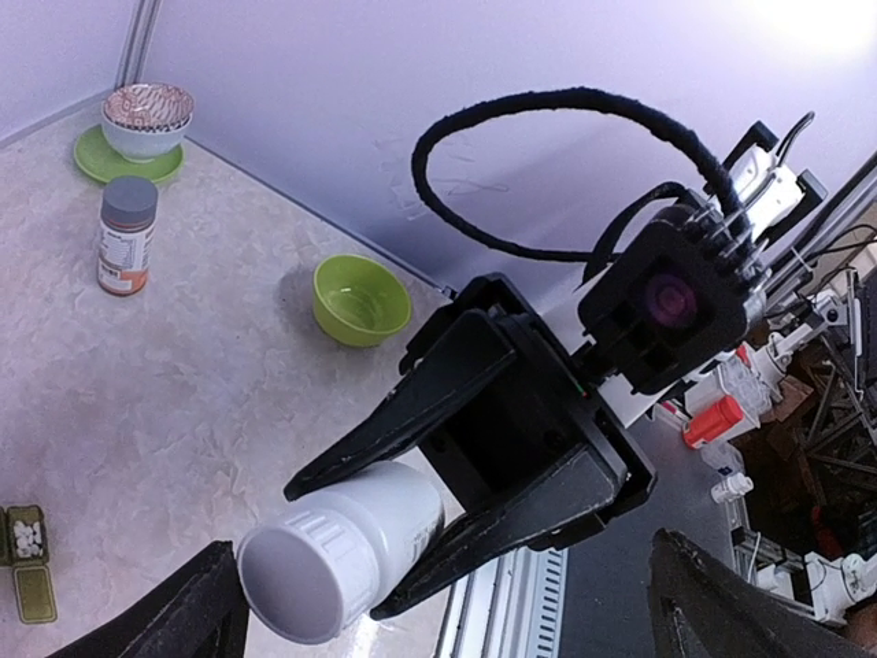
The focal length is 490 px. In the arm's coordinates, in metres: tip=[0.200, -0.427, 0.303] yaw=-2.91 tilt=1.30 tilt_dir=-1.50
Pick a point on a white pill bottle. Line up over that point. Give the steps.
White pill bottle: at (318, 565)
Where the gripper would land: (402, 591)
Offset right in the picture ≈ -0.026 m
Offset up in the picture ≈ -0.003 m
Picture right, in the arm's axes = (cos(yaw), sin(yaw)) = (cos(-2.91), sin(-2.91)) = (-0.973, -0.230)
Picture up, in the arm's axes = (-sin(yaw), cos(yaw)) = (0.230, -0.973)
Move = offset right * picture right + offset up * picture up = -0.026 * (-0.973, -0.230) + (-0.003) * (0.230, -0.973) = (0.025, 0.009) m
Goal = tip + move = (0.200, -0.427) + (0.025, 0.009) = (0.225, -0.418) m
Distance to move = sqrt(0.025^2 + 0.009^2) = 0.027 m
Lined up before moving (within 0.02 m)? 0.027 >= 0.02, so no
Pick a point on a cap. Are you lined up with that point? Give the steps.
Cap: at (129, 206)
Where the gripper would land: (402, 591)
Offset right in the picture ≈ -0.196 m
Offset up in the picture ≈ 0.283 m
Picture right, in the arm's axes = (cos(yaw), sin(yaw)) = (cos(-2.91), sin(-2.91)) = (-0.973, -0.230)
Picture up, in the arm's axes = (-sin(yaw), cos(yaw)) = (0.230, -0.973)
Move = offset right * picture right + offset up * picture up = -0.196 * (-0.973, -0.230) + 0.283 * (0.230, -0.973) = (0.256, -0.230) m
Goal = tip + move = (0.200, -0.427) + (0.256, -0.230) = (0.456, -0.657) m
Distance to move = sqrt(0.256^2 + (-0.230)^2) = 0.344 m
Lined up (within 0.02 m)? 0.344 >= 0.02, so no
